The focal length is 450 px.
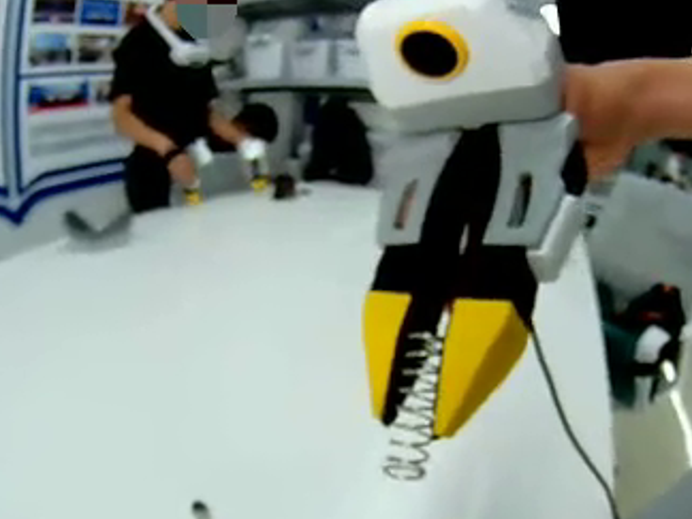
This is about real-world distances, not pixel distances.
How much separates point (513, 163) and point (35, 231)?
2.40 m

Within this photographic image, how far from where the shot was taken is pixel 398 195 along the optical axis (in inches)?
7.56

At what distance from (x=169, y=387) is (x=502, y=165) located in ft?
1.32

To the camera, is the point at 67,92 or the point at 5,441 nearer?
the point at 5,441

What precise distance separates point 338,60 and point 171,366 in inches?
91.85

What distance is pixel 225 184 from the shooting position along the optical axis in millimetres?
1607

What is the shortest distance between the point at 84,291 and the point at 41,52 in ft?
5.96

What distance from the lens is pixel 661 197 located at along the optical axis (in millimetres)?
1093

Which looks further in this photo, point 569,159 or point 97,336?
point 97,336

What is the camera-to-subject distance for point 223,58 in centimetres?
278.3

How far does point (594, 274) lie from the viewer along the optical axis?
1.18 m

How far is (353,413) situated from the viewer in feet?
1.38

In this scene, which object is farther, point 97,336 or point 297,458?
point 97,336

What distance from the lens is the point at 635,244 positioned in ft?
3.68

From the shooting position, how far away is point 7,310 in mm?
591

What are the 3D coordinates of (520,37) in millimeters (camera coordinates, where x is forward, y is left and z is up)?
(142, -61, 83)

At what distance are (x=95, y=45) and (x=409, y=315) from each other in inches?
100.10

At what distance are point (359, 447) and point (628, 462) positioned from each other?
1.66 meters

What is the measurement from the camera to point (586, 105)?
0.622 ft

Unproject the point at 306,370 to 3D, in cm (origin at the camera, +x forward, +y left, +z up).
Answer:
(49.2, 4.4, -12.2)

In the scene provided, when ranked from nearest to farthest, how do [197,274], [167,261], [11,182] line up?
[197,274], [167,261], [11,182]

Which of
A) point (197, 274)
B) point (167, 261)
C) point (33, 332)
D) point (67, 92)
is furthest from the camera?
point (67, 92)

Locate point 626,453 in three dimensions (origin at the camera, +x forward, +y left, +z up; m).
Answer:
(1.479, -1.161, -0.756)
